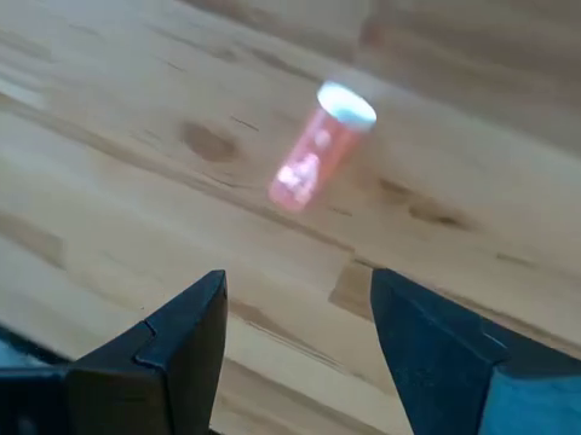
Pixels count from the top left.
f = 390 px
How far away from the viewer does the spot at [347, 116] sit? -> ~19.4 centimetres
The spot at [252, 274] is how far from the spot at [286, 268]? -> ~2.4 centimetres
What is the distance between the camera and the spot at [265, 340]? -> ~27.6 centimetres
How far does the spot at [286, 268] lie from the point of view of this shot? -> ~24.4 centimetres
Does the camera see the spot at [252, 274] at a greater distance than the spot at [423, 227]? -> Yes
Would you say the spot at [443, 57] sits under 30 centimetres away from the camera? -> Yes
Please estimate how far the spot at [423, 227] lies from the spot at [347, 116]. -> ~7.2 centimetres
